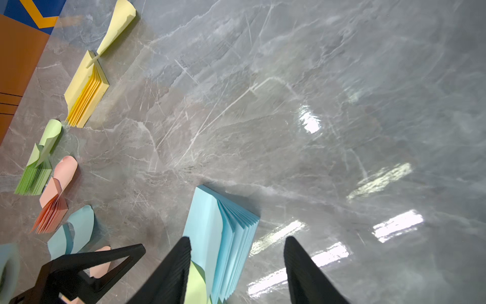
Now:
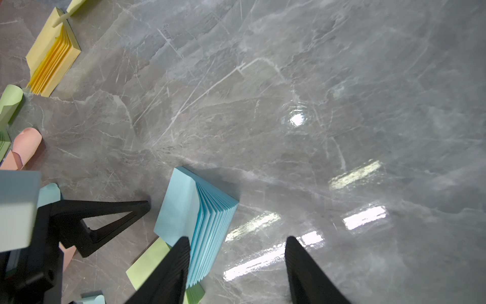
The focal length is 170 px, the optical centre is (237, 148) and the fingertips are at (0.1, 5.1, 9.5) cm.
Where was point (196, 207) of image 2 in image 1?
[218, 224]
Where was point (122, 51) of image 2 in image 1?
[144, 82]
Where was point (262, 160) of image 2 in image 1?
[280, 175]
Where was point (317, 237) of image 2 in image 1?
[344, 252]
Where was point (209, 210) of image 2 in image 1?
[231, 227]
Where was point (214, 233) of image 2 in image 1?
[237, 250]
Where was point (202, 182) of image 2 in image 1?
[223, 199]
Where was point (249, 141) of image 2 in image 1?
[266, 157]
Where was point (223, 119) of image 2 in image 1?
[239, 138]
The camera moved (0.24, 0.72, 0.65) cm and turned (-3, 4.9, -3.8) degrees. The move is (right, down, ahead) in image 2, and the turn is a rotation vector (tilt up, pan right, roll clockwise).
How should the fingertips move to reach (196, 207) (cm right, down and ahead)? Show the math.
Same point in image 1: (218, 224)
Lens distortion: small
Corrected for the turn = (218, 224) rotated by (3, -4.9, 3.8) degrees = (199, 213)
Shift in y = 213 - 207 = 6 px, too small to triangulate
Estimated depth ~ 15.5 cm
Right of the camera ~ -3.8 cm
Down from the camera ~ 5.0 cm
From the fingertips = (right, down, depth) - fingertips = (-3.8, 5.0, 15.5) - (0.1, 5.1, 9.5) = (-3.9, -0.1, 6.0) cm
Between the fingers? no
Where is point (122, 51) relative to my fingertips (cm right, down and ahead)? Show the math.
Same point in image 1: (144, 82)
Lens distortion: small, but non-square pixels can throw off triangulation
Estimated depth ~ 22.1 cm
Right of the camera ~ -15.0 cm
Down from the camera ~ -11.7 cm
From the fingertips = (right, down, depth) - fingertips = (-15.0, -11.7, 22.1) - (0.1, 5.1, 9.5) = (-15.1, -16.8, 12.6) cm
Between the fingers? no
